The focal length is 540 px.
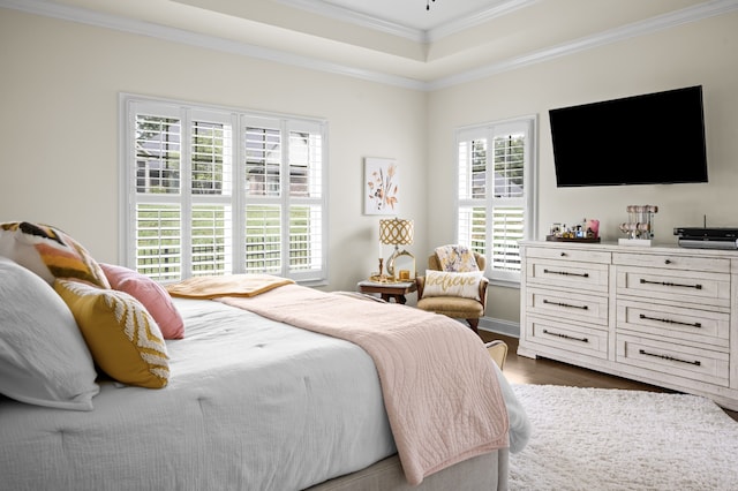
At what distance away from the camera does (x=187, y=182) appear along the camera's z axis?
4.32 metres

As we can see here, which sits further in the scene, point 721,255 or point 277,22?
point 277,22

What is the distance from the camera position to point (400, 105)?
5.74 metres

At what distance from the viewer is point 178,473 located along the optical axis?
1410 mm

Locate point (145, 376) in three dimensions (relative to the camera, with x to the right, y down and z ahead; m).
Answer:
(-0.63, 0.37, 1.51)

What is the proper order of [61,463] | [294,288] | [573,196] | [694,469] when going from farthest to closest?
[573,196] → [294,288] → [694,469] → [61,463]

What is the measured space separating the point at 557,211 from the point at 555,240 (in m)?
0.49

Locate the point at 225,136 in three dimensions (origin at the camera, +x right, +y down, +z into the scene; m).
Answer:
(-1.20, -0.91, 4.50)

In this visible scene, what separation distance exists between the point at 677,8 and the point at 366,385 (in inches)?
143

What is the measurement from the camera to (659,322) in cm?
362

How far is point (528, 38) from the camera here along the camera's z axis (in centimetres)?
442

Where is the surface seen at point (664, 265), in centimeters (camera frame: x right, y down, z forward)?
(197, 13, 358)

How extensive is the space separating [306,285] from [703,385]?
3195 millimetres

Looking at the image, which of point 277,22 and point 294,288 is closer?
point 294,288

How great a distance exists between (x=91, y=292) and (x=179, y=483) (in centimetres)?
64

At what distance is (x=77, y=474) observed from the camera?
49.9 inches

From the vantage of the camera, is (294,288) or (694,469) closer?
(694,469)

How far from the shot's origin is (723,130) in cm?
371

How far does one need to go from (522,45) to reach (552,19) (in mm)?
559

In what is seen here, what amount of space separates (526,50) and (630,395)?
3.00 metres

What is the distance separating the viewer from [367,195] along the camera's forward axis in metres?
5.45

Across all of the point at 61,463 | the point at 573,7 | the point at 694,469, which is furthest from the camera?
the point at 573,7

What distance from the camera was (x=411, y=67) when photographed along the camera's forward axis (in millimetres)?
5285
